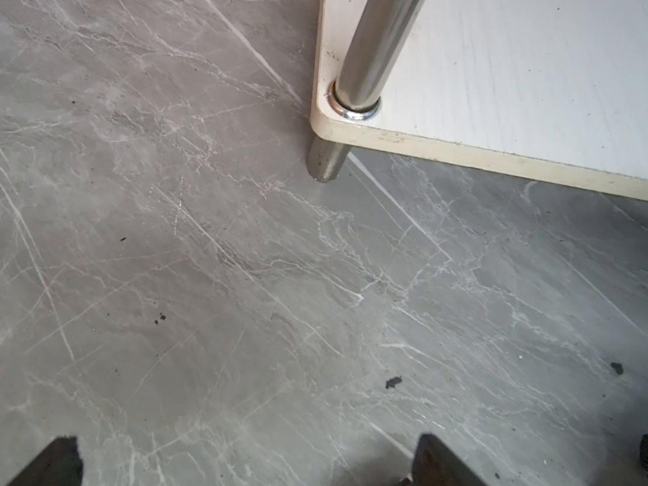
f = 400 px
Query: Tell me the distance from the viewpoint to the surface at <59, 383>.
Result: Approximately 19.0 centimeters.
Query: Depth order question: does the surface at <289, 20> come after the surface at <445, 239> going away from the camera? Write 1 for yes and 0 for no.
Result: 1
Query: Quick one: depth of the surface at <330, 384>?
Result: It's about 23.2 centimeters away.
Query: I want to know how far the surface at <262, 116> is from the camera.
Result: The depth is 29.3 centimeters.
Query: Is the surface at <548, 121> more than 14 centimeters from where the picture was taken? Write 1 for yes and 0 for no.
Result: 1
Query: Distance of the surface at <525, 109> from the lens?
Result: Maybe 26.1 centimeters.
